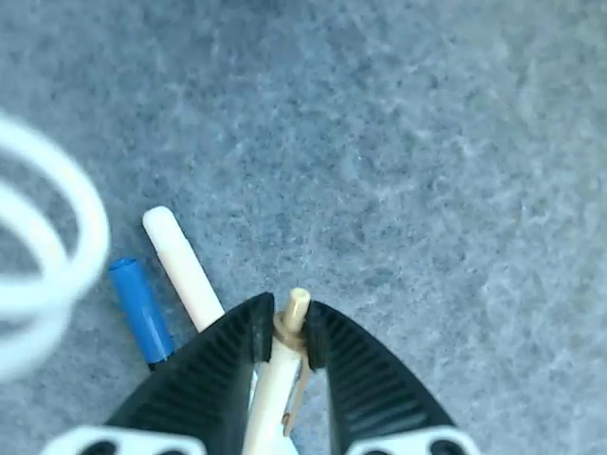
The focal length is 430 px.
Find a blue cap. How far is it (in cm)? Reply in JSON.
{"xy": [140, 311], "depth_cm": 16.1}
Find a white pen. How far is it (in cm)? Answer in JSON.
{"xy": [182, 266], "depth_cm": 16.2}
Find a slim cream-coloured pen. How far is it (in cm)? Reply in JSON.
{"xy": [285, 352], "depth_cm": 12.0}
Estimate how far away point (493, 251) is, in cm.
17.3
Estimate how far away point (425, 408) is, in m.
0.085
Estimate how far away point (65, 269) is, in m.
0.167
